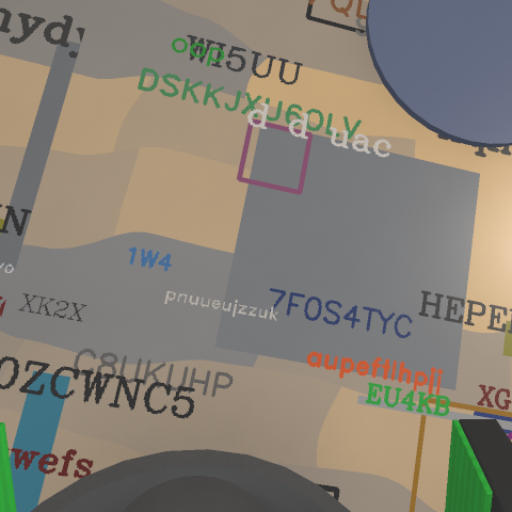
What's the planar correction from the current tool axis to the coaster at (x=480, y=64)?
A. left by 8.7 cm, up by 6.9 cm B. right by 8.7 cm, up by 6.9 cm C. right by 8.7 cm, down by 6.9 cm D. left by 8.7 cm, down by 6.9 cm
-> B.
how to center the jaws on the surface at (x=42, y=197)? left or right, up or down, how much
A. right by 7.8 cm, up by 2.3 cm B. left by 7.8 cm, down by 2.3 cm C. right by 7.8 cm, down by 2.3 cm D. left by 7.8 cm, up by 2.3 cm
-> D.
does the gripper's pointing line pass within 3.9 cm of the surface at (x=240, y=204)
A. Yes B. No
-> A.
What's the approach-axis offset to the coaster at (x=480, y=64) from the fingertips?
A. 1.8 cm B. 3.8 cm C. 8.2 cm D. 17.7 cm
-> D.
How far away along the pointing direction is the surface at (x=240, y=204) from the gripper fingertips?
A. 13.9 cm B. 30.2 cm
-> A.
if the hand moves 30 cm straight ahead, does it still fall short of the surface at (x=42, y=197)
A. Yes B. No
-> B.
